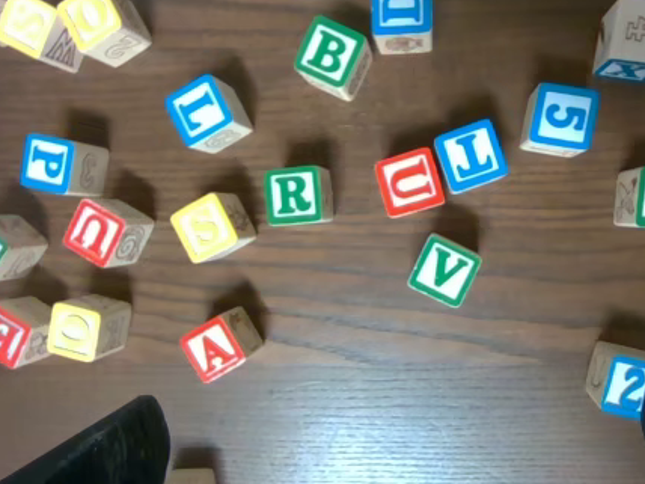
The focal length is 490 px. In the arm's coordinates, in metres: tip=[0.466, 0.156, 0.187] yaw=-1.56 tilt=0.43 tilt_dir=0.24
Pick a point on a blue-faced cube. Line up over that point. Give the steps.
Blue-faced cube: at (404, 6)
Going straight down, the gripper lands at: (424, 303)
Offset right in the picture ≈ -0.009 m
Offset up in the picture ≈ 0.155 m
Picture right, in the arm's axes = (cos(yaw), sin(yaw)) = (cos(-1.56), sin(-1.56)) = (0.011, -1.000)
Picture up, in the arm's axes = (-sin(yaw), cos(yaw)) = (1.000, 0.011)
Move = offset right × picture right + offset up × picture up = -0.009 × (0.011, -1.000) + 0.155 × (1.000, 0.011) = (0.155, 0.011) m
Target = tip + move = (0.466, 0.156) + (0.155, 0.011) = (0.621, 0.167) m
Length of the move = √(0.155² + 0.011²) = 0.155 m
Lined up before the move (within 0.02 m)? 0.155 ≥ 0.02, so no
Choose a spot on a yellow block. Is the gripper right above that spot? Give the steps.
Yellow block: at (89, 15)
Going straight down, the gripper lands at: (424, 303)
Offset right in the picture ≈ -0.182 m
Offset up in the picture ≈ 0.159 m
Picture right, in the arm's axes = (cos(yaw), sin(yaw)) = (cos(-1.56), sin(-1.56)) = (0.011, -1.000)
Picture up, in the arm's axes = (-sin(yaw), cos(yaw)) = (1.000, 0.011)
Move = offset right × picture right + offset up × picture up = -0.182 × (0.011, -1.000) + 0.159 × (1.000, 0.011) = (0.157, 0.184) m
Target = tip + move = (0.466, 0.156) + (0.157, 0.184) = (0.623, 0.340) m
Length of the move = √(0.157² + 0.184²) = 0.242 m
Lined up (within 0.02 m)? 0.242 ≥ 0.02, so no
